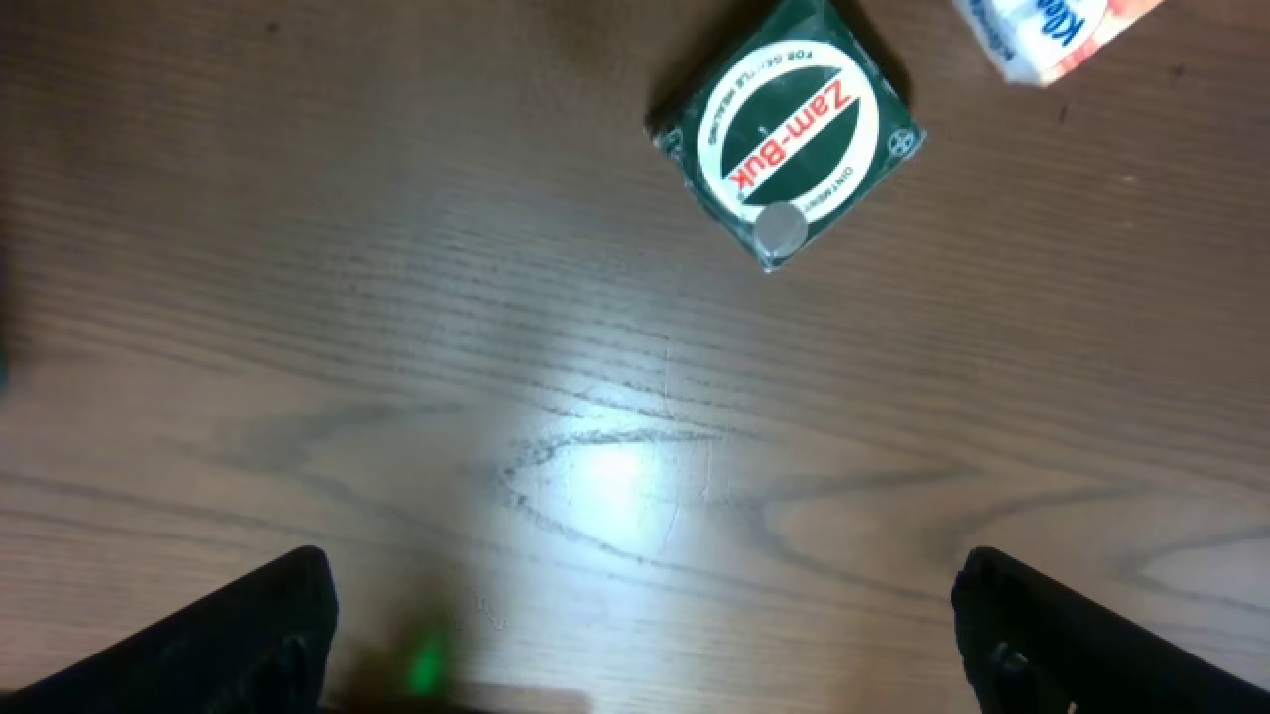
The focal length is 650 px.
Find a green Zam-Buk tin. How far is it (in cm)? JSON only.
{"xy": [786, 137], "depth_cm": 19.7}
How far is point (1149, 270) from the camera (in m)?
0.245
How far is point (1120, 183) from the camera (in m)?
0.230
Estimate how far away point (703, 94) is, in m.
0.191
